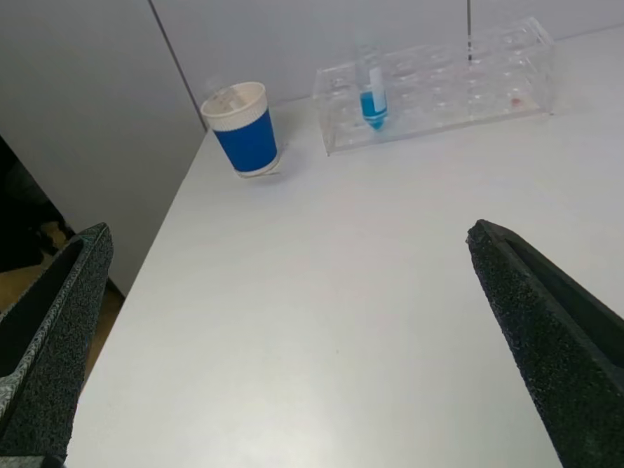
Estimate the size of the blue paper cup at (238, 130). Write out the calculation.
Actual size: about 11.5 cm
Endpoints: (230, 86), (248, 176)
Size in pixels = sqrt((248 - 230)^2 + (176 - 86)^2) = 92 px
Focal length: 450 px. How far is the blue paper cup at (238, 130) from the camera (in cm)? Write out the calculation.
Distance = focal length * actual size / size in pixels = 450 * 11.5 / 92 = 56.2 cm
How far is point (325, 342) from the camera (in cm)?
35.0
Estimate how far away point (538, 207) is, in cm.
37.8
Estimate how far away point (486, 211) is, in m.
0.395
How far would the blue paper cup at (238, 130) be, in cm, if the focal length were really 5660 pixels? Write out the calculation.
Distance = focal length * actual size / size in pixels = 5660 * 11.5 / 92 = 707.5 cm
